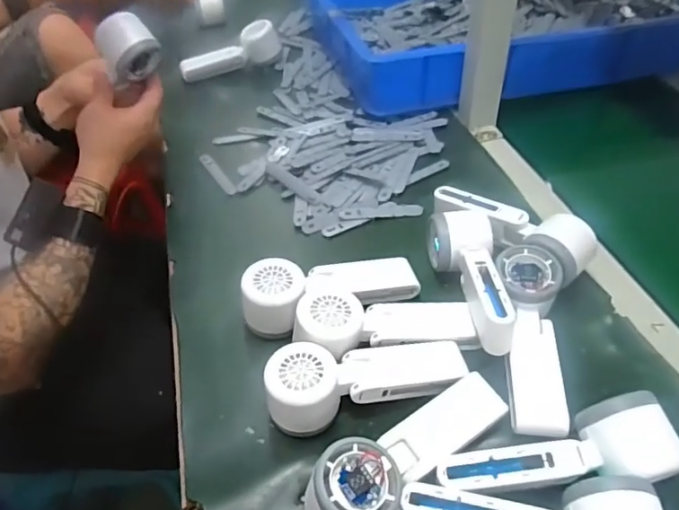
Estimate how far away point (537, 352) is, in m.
0.434
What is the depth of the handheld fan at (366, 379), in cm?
44.6
